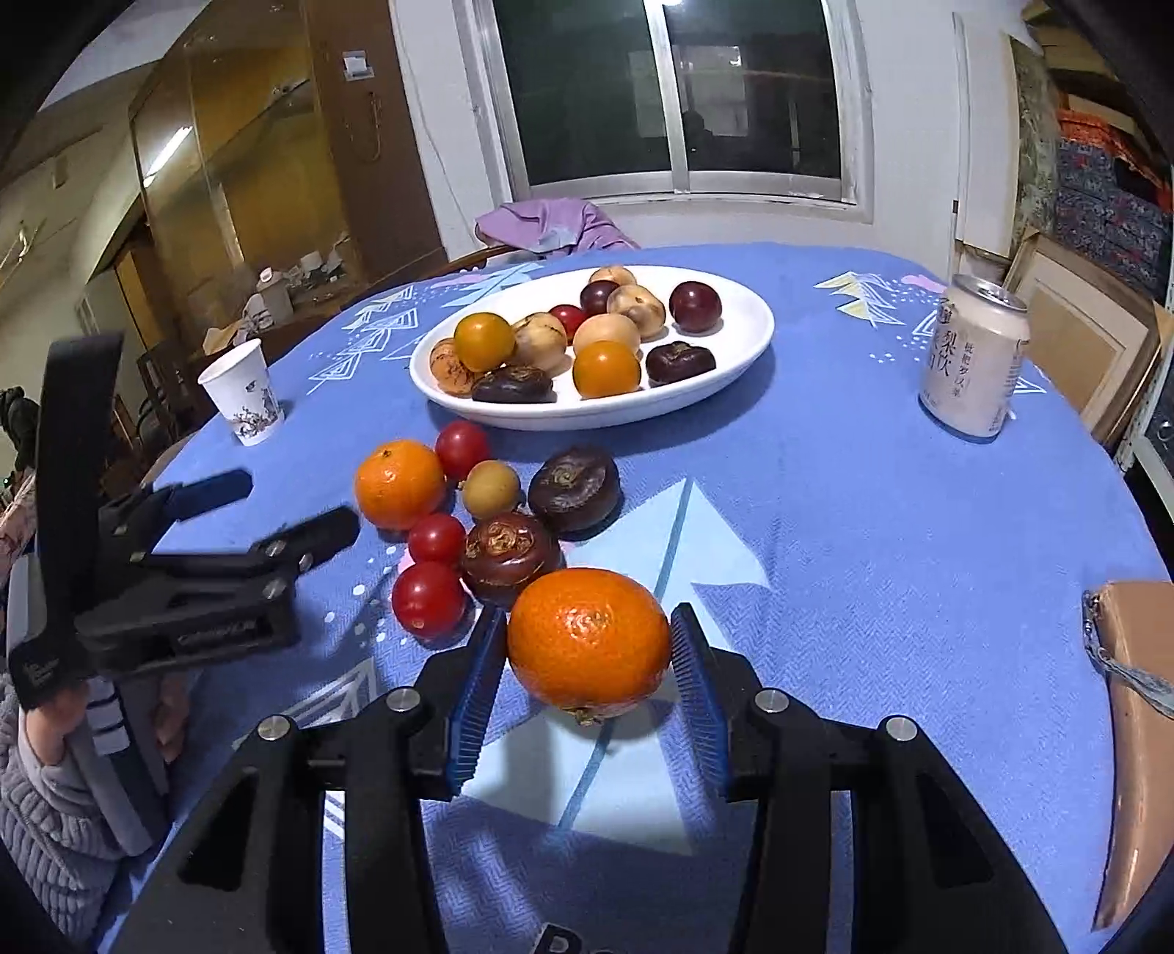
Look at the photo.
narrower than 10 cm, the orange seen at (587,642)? Yes.
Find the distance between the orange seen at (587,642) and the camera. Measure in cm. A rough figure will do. It's roughly 10 cm from the lens.
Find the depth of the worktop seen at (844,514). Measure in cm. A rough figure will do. Depth: 19 cm.
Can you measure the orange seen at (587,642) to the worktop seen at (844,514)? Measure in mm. Estimated: 146 mm.
